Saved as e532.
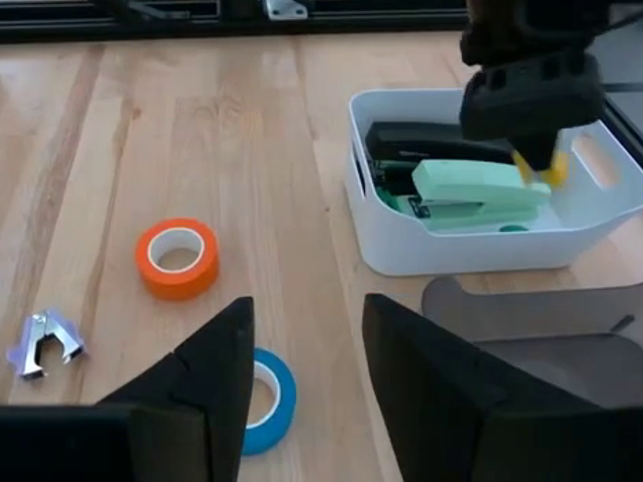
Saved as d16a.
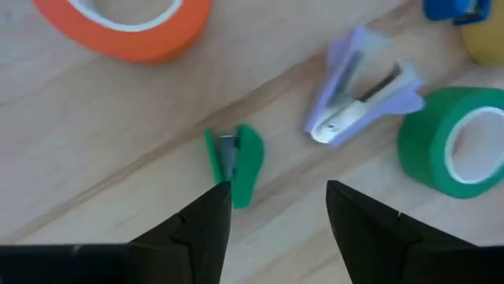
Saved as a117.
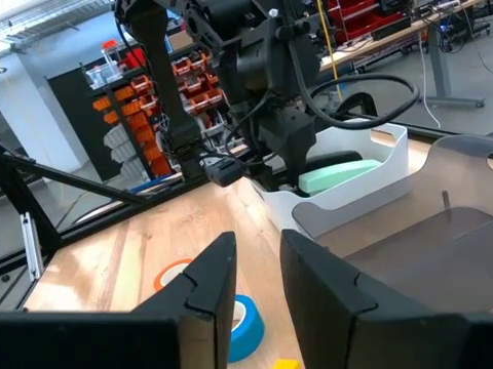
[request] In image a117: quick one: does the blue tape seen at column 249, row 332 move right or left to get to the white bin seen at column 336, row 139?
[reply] Right
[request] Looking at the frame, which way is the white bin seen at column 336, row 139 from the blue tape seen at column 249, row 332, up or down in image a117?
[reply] Up
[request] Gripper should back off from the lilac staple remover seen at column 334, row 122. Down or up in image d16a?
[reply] Down
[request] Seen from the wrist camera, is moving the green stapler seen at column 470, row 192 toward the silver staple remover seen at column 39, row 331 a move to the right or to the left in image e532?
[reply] Left
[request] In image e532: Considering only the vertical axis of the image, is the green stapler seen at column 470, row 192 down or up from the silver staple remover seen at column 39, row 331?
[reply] Up
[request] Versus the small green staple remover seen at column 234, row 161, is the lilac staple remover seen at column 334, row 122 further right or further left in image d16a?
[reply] Right
